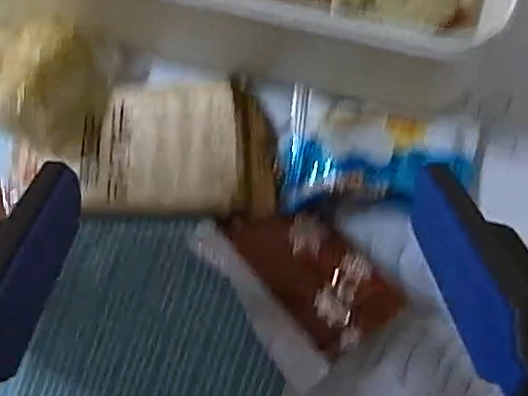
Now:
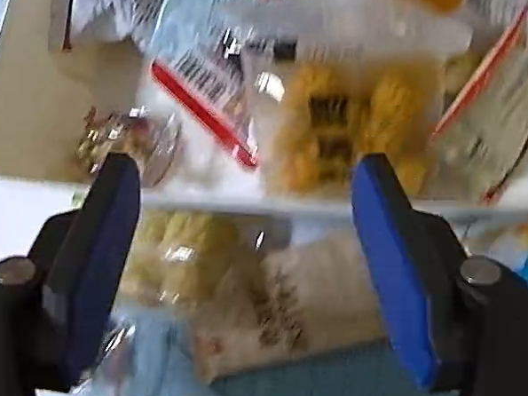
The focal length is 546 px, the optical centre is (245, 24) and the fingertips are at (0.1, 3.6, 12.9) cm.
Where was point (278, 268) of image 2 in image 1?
[123, 106]
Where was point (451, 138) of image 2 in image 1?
out of view
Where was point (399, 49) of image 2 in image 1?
out of view
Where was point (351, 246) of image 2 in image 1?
[206, 98]
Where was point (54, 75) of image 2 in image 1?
out of view
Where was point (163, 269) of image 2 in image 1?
[4, 63]
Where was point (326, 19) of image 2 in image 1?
out of view
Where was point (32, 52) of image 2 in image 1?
out of view
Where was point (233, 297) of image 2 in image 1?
[66, 118]
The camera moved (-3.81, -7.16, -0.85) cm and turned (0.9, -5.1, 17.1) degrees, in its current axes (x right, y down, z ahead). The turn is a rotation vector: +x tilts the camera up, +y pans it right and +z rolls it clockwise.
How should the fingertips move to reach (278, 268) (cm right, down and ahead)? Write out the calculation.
Same point in image 1: (123, 106)
Lens distortion: too large to triangulate
Depth by eye ≈ 25.9 cm
Right of the camera ≈ 1.7 cm
Down from the camera ≈ 12.5 cm
Offset = (right, down, depth) − fingertips = (1.7, 12.5, 25.9) − (0.1, 3.6, 12.9) = (1.6, 8.9, 13.0) cm
Between the fingers? no
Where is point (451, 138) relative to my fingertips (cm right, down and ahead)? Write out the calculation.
Same point in image 1: out of view, so can't triangulate
Depth by eye ≈ 20.5 cm
Right of the camera ≈ 8.3 cm
Down from the camera ≈ 4.6 cm
Offset = (right, down, depth) − fingertips = (8.3, 4.6, 20.5) − (0.1, 3.6, 12.9) = (8.2, 1.0, 7.6) cm
Between the fingers? no
